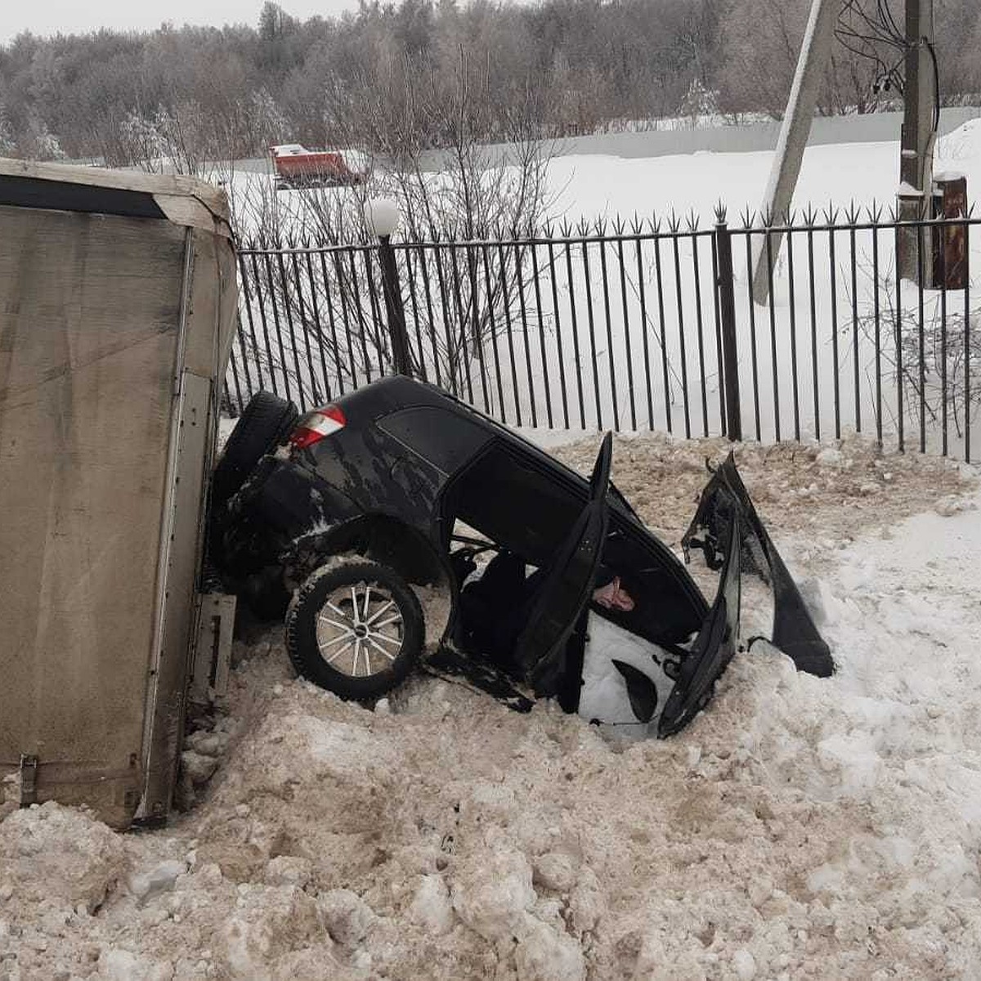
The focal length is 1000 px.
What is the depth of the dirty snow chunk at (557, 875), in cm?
315.8
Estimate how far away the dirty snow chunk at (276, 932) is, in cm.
278.5
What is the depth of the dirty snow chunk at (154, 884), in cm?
302.1
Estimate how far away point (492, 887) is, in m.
2.973
